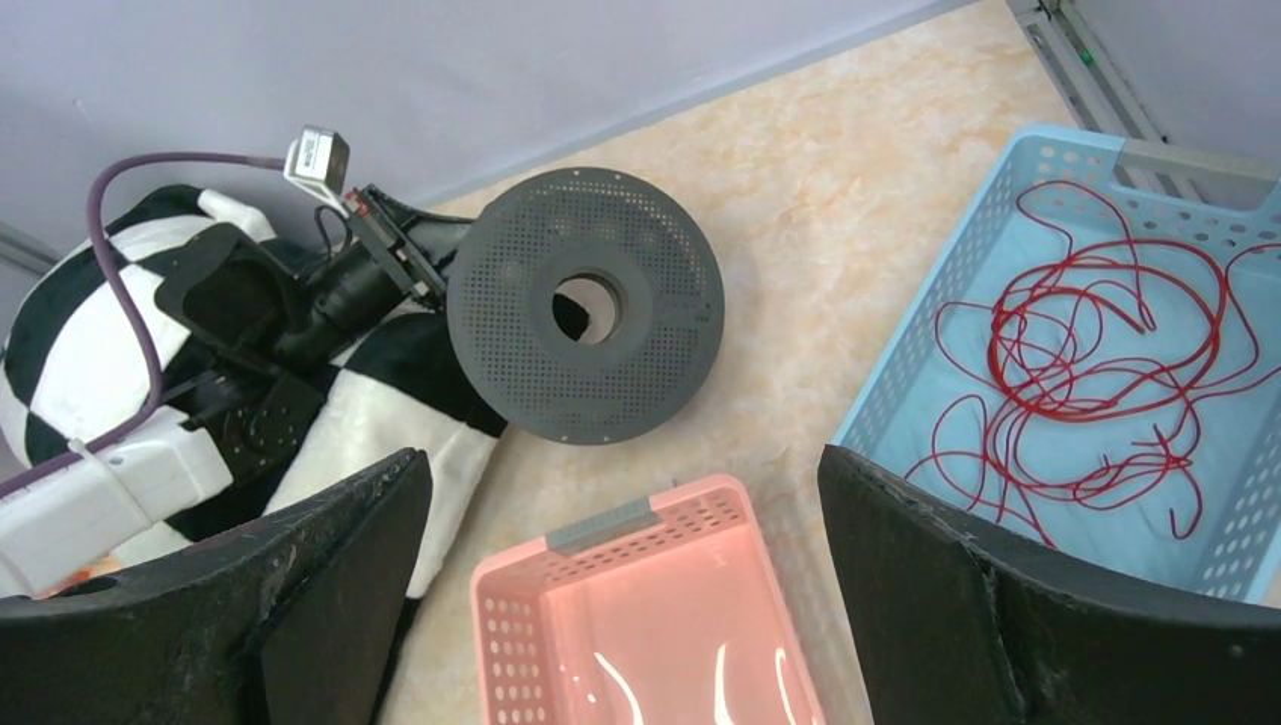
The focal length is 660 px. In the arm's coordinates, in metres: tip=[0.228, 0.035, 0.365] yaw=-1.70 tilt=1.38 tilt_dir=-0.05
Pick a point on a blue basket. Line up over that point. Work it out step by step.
Blue basket: pixel (1221, 565)
Going straight down, the gripper lands at: (827, 632)
Gap right in the picture ≈ 0.219 m
Gap up in the picture ≈ 0.021 m
Picture right, in the arm's axes = (cos(yaw), sin(yaw)) = (cos(-1.70), sin(-1.70)) = (-0.129, -0.992)
Picture up, in the arm's axes = (-sin(yaw), cos(yaw)) = (0.992, -0.129)
Move = gap right × picture right + gap up × picture up = 0.219 × (-0.129, -0.992) + 0.021 × (0.992, -0.129) = (-0.007, -0.220) m
Goal = tip + move = (0.228, 0.035) + (-0.007, -0.220) = (0.221, -0.185) m
Distance to move = √((-0.007)² + (-0.220)²) = 0.220 m
Lined up already (within 0.02 m)? 0.220 ≥ 0.02, so no
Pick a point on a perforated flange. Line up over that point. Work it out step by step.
Perforated flange: pixel (580, 222)
Going straight down, the gripper lands at: (827, 632)
Gap right in the picture ≈ -0.116 m
Gap up in the picture ≈ 0.258 m
Picture right, in the arm's axes = (cos(yaw), sin(yaw)) = (cos(-1.70), sin(-1.70)) = (-0.129, -0.992)
Picture up, in the arm's axes = (-sin(yaw), cos(yaw)) = (0.992, -0.129)
Move = gap right × picture right + gap up × picture up = -0.116 × (-0.129, -0.992) + 0.258 × (0.992, -0.129) = (0.271, 0.082) m
Goal = tip + move = (0.228, 0.035) + (0.271, 0.082) = (0.499, 0.117) m
Distance to move = √(0.271² + 0.082²) = 0.283 m
Lined up already (within 0.02 m)? 0.283 ≥ 0.02, so no
